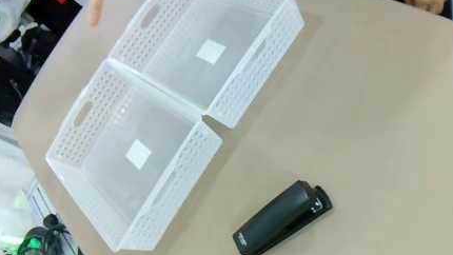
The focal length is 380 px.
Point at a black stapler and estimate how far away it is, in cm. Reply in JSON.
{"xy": [300, 203], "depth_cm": 41.6}
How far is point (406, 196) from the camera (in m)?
0.41
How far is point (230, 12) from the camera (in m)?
0.63
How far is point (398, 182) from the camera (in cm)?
41.7
